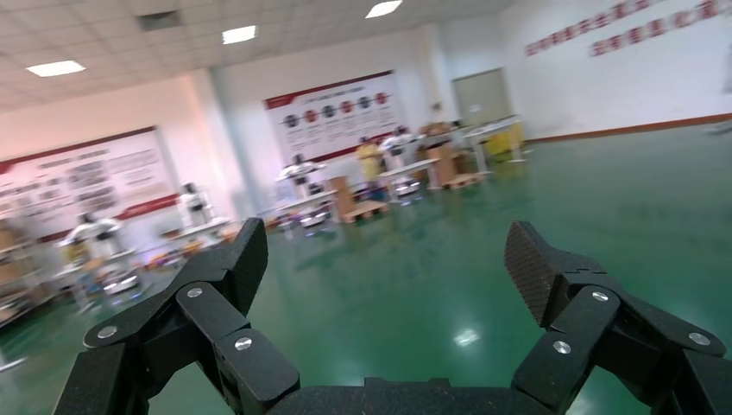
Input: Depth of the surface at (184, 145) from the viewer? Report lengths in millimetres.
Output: around 7031 millimetres
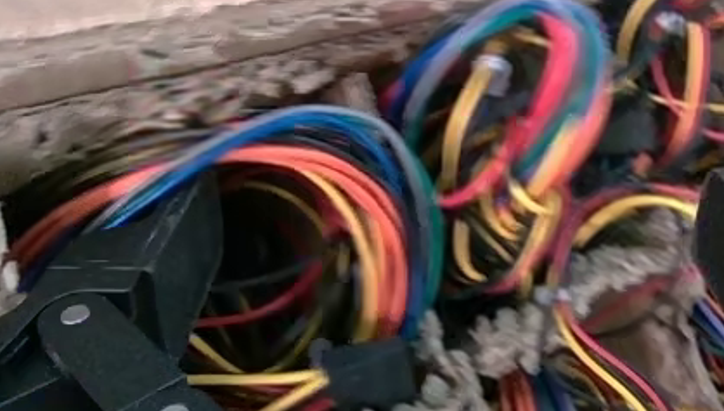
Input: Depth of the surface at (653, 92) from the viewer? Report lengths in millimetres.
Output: around 223 millimetres
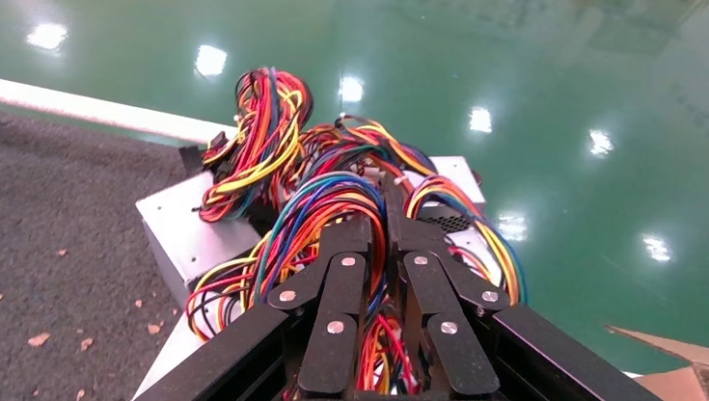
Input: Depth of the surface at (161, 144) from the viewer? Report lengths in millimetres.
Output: around 550 millimetres
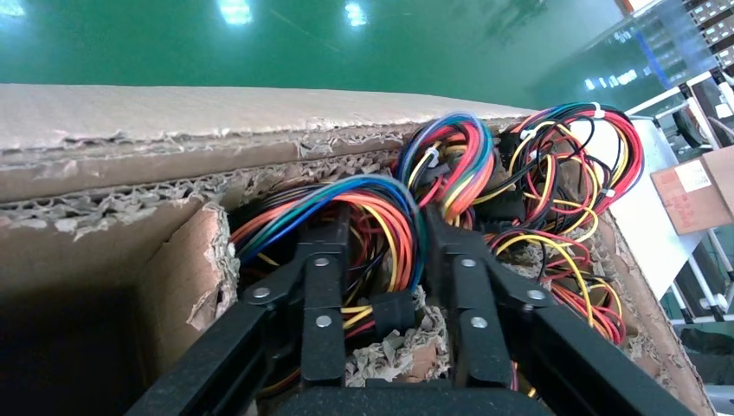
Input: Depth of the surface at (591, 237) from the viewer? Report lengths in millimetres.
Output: around 289 millimetres
